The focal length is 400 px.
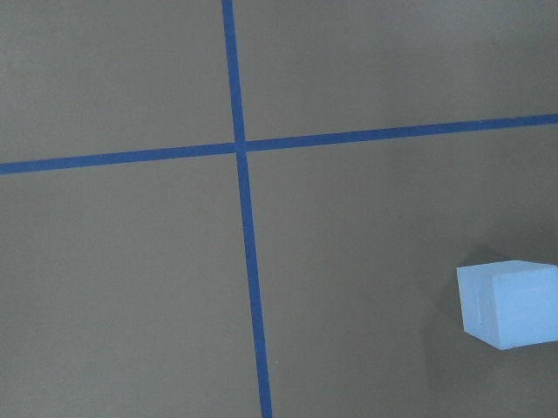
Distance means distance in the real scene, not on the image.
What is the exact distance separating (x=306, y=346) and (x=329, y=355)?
0.076ft

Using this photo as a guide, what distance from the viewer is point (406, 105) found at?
0.387 meters

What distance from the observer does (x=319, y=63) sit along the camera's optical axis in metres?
0.383

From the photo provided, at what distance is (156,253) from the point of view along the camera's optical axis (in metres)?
0.370

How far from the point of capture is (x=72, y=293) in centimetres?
36.5

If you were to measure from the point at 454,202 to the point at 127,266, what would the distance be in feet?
1.025

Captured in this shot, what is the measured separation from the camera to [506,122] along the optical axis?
39.3cm

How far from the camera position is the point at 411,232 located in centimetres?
38.5

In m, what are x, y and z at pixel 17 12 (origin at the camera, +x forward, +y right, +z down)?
(0.368, -0.239, -0.182)

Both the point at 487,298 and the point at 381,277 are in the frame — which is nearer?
the point at 487,298

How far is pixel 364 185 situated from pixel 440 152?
0.081 meters

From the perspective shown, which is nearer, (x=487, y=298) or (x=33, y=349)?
(x=487, y=298)

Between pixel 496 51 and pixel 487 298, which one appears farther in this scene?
pixel 496 51

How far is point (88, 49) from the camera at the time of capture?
371mm

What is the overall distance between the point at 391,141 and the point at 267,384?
10.07 inches

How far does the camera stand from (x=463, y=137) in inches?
15.37

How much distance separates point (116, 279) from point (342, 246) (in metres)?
0.209

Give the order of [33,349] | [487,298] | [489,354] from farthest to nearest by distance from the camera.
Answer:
1. [489,354]
2. [33,349]
3. [487,298]

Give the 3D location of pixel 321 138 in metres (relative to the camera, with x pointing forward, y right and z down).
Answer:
(0.382, 0.040, -0.069)

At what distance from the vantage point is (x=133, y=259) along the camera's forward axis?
36.9cm

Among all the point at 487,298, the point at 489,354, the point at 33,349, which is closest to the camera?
the point at 487,298

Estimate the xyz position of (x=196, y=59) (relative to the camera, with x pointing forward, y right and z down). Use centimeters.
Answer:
(37.6, -7.7, -14.1)

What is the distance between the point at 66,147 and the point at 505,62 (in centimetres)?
42.4
